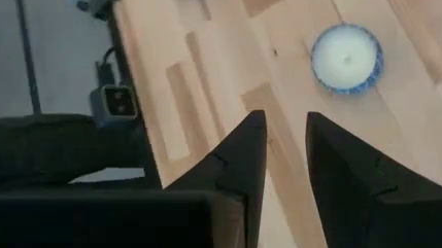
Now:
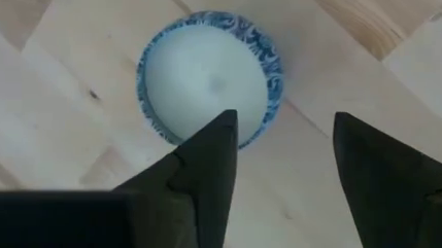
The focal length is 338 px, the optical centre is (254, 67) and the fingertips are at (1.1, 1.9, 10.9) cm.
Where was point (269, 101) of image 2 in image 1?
[371, 73]
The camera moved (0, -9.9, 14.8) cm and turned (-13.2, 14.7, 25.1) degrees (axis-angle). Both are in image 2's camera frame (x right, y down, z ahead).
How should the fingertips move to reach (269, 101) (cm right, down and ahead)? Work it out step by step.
In image 1: (371, 73)
Lens distortion: small
Without the rotation = (371, 73) rotated by (13.2, -14.7, -25.1) degrees = (260, -34)
Disparity in y = -34 − 101 = -135 px
Pixels from centre = -34 − 67 = -101 px
Depth = (focal length × move down − pixels from centre × move ahead) / disparity = (338 × (-9.9) − (-101) × 14.8) / (-135) = (-3346.2 − (-1494.8)) / (-135) = -1851.4 / (-135) = 13.7 cm
Right of the camera = (x − centre x) × depth / focal length = (269 − 254) × 13.7 / 338 = 0.6 cm
Down from the camera = (y − centre y) × depth / focal length = (101 − 67) × 13.7 / 338 = 1.4 cm
From the fingertips = (right, down, depth) − fingertips = (0.6, 1.4, 13.7) − (1.1, 1.9, 10.9) = (-0.5, -0.5, 2.8) cm
If I closed now, would that point be between the fingertips? no
